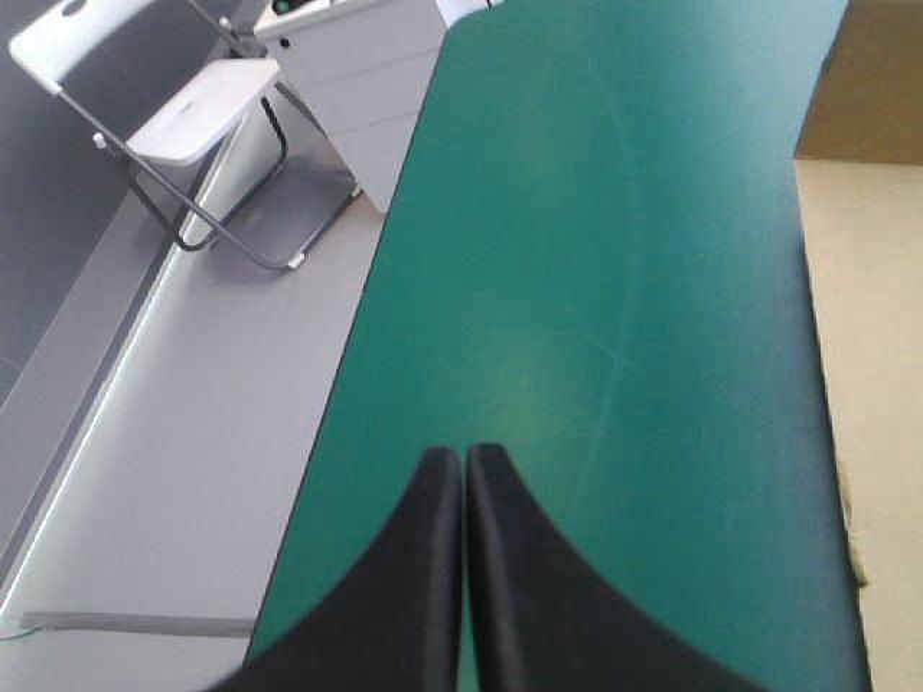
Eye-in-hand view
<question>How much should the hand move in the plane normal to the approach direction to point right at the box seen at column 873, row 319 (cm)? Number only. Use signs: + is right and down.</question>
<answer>(19.1, 4.8)</answer>
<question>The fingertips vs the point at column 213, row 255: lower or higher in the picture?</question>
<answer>lower</answer>
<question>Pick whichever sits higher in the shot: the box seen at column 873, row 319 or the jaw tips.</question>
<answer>the box seen at column 873, row 319</answer>
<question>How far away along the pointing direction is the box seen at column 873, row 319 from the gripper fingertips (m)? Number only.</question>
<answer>0.204</answer>
